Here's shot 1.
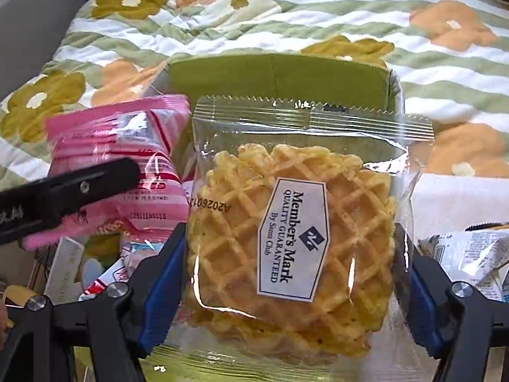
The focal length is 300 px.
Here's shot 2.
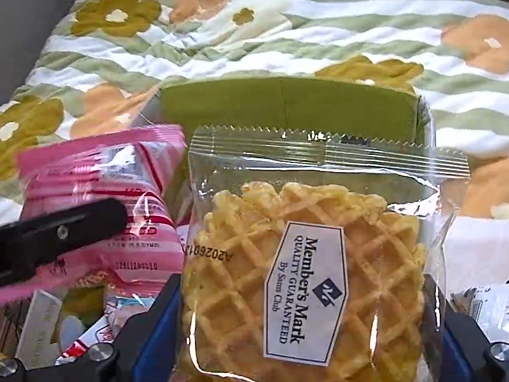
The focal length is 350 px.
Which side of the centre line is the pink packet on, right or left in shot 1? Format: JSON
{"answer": "left"}
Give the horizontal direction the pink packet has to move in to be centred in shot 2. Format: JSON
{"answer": "right"}
